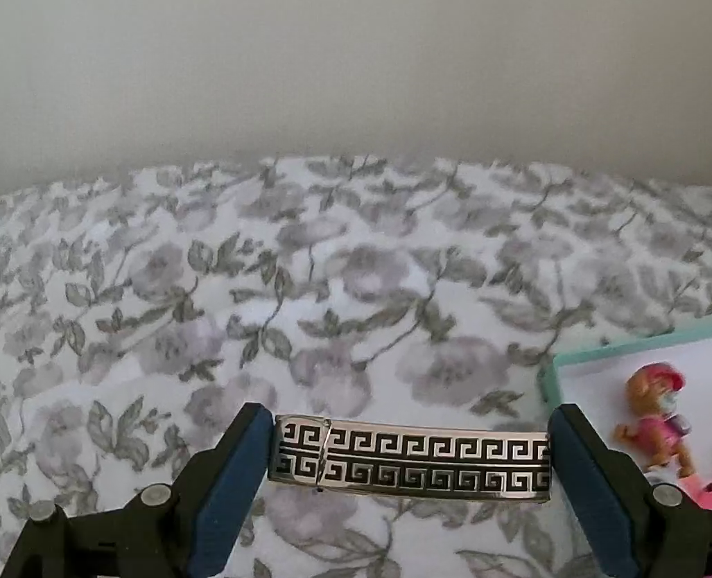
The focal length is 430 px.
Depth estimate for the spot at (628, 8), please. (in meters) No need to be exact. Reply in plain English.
The range from the camera to the spot at (628, 8) is 0.34 m.
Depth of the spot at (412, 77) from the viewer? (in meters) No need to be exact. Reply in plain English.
The spot at (412, 77) lies at roughly 0.44 m from the camera.
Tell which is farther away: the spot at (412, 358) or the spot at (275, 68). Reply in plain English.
In terms of distance to the camera, between the spot at (412, 358) and the spot at (275, 68) the larger belongs to the spot at (275, 68).
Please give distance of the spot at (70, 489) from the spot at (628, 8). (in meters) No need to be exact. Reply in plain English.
The segment joining the spot at (70, 489) and the spot at (628, 8) has a length of 0.71 m.
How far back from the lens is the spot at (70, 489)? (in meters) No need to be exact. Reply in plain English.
Measured from the camera, the spot at (70, 489) is 0.24 m away.
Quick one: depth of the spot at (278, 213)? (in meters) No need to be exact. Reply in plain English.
Seen from the camera, the spot at (278, 213) lies at a depth of 0.43 m.
